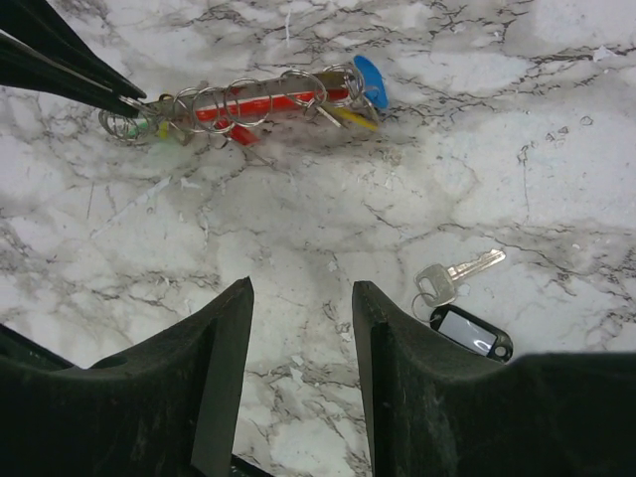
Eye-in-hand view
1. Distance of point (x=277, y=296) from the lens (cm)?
27.0 centimeters
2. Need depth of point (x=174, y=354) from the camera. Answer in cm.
7.8 centimeters
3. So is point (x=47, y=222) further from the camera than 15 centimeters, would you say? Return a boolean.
true
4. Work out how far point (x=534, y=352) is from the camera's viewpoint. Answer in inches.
8.6 inches
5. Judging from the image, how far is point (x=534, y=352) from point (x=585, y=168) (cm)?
10.6 centimeters
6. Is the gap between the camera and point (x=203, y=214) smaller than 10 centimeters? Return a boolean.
false
